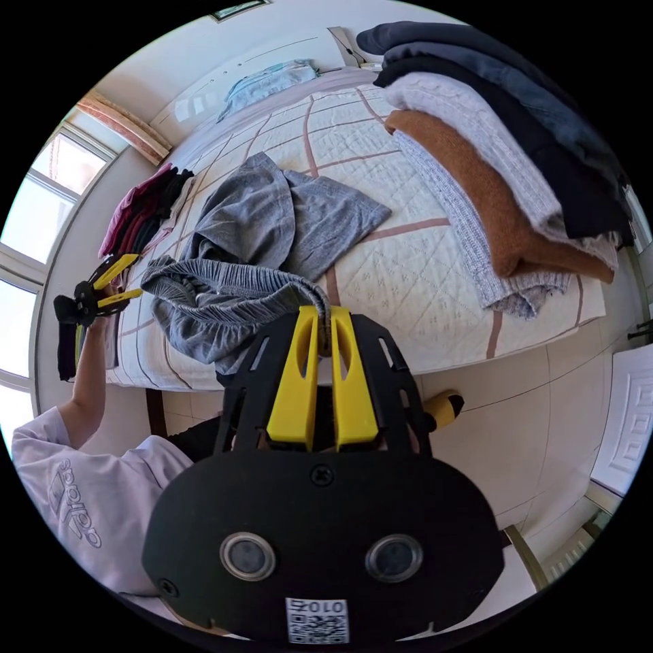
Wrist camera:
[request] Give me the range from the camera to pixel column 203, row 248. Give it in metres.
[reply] 0.288
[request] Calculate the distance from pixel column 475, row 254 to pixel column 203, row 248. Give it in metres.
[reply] 0.430
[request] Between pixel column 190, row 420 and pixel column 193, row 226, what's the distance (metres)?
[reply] 1.587
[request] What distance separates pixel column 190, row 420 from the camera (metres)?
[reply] 1.294
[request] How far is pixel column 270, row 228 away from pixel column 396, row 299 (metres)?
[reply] 0.245
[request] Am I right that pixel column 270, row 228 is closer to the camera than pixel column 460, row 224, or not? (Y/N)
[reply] N
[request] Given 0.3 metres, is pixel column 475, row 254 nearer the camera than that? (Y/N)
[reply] Y
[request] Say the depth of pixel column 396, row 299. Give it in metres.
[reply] 0.247
